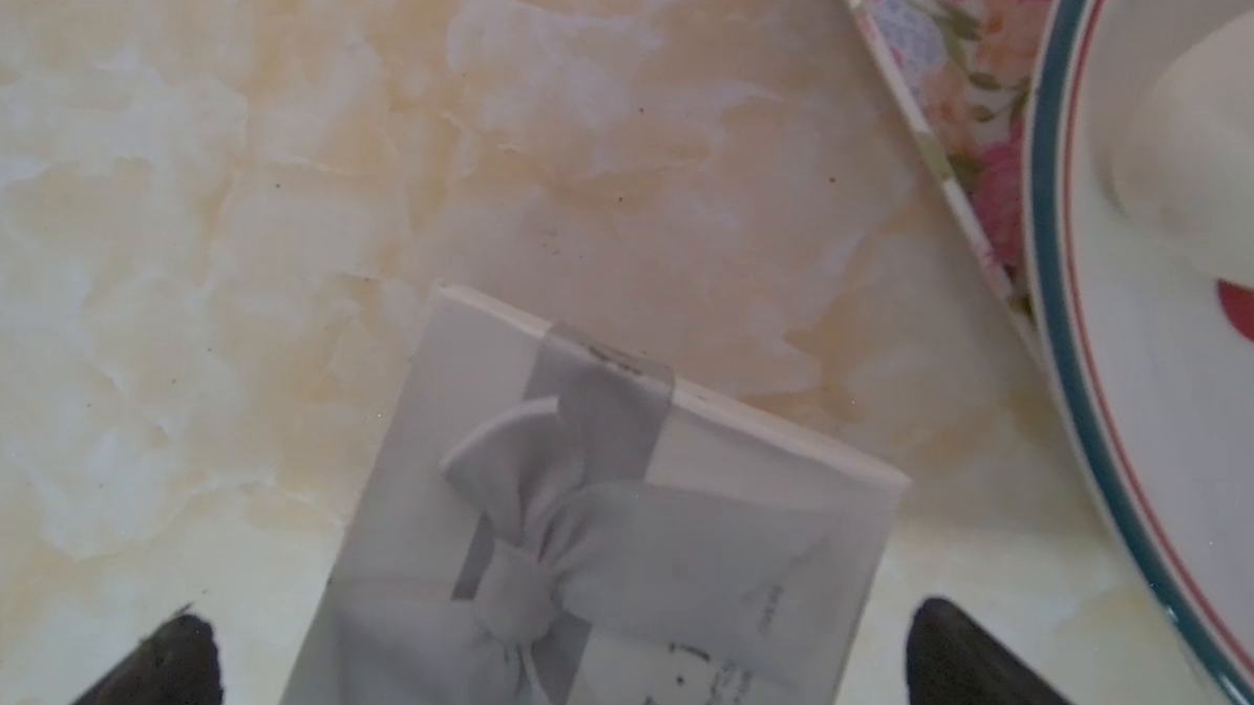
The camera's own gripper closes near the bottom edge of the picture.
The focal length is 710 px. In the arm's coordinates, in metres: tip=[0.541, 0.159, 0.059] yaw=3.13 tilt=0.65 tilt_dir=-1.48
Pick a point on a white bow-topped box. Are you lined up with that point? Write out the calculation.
White bow-topped box: pixel (556, 703)
Spot straight below the gripper: (567, 642)
Gap right in the image ≈ -0.001 m
Gap up in the image ≈ -0.008 m
Image right, in the arm's axes = (cos(yaw), sin(yaw)) = (cos(3.13), sin(3.13)) = (-1.000, 0.012)
Image up, in the arm's axes = (-sin(yaw), cos(yaw)) = (-0.012, -1.000)
Move = gap right · image right + gap up · image up = -0.001 · (-1.000, 0.012) + (-0.008) · (-0.012, -1.000) = (0.001, 0.008) m
Goal = tip + move = (0.541, 0.159) + (0.001, 0.008) = (0.542, 0.167) m
Distance to move = √(0.001² + 0.008²) = 0.008 m
Lined up (within 0.02 m)? 0.008 < 0.02, so yes
